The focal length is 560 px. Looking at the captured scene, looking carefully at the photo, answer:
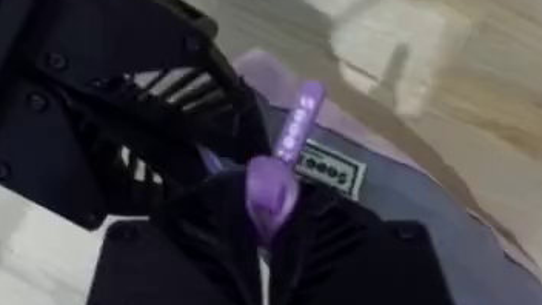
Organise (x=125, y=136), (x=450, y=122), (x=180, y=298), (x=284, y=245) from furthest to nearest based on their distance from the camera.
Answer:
(x=450, y=122) > (x=125, y=136) > (x=284, y=245) > (x=180, y=298)

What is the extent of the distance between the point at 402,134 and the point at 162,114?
6.56 inches

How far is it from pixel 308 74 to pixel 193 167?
5.25 inches

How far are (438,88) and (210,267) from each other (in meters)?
0.20

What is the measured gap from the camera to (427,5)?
30.2cm

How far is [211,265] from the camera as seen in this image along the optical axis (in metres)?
0.16

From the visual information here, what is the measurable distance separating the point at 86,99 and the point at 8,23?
3.7 cm

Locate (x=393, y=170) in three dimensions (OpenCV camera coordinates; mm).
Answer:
(54, 8, 250)

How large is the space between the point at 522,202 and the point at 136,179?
21.5 cm

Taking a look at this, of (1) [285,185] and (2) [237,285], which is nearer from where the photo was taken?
(2) [237,285]

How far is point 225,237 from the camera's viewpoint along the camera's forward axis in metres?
0.17

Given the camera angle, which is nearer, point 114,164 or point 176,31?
point 176,31

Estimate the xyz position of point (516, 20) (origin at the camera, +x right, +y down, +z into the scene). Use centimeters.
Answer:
(12.7, -6.8, 29.3)

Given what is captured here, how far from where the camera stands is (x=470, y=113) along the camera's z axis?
308mm

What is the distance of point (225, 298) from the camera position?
0.493ft

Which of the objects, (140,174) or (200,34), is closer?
(200,34)

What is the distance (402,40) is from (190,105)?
6.06 inches

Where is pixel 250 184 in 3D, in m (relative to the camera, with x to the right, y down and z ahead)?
(-0.007, 0.011, 0.188)

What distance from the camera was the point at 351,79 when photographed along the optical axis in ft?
1.05

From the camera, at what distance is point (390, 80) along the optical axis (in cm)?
31.5

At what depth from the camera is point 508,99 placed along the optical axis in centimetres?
30.2

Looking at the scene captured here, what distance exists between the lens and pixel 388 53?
1.025ft

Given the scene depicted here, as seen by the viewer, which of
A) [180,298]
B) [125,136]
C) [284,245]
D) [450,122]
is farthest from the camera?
[450,122]
